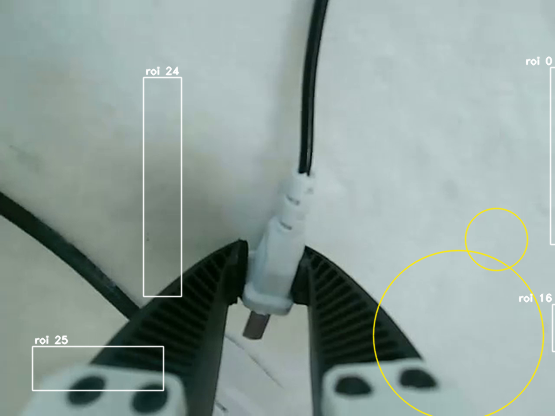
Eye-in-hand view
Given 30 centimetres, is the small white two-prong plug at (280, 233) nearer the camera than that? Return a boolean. true
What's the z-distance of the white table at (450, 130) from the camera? approx. 11.0 centimetres
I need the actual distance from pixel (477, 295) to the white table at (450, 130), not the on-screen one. approx. 6.2 centimetres
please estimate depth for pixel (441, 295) approx. 13.7 centimetres
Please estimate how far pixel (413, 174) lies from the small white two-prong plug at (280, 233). approx. 4.3 centimetres
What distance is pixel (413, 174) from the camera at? approx. 11.6 centimetres
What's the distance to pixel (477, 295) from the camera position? approx. 13.7 centimetres
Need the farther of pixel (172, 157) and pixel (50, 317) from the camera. pixel (50, 317)
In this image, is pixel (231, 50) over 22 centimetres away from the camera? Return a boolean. false
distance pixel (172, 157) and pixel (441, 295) approx. 10.1 centimetres
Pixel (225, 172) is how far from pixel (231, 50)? approx. 3.4 centimetres
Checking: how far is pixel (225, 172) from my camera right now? approx. 11.6 centimetres
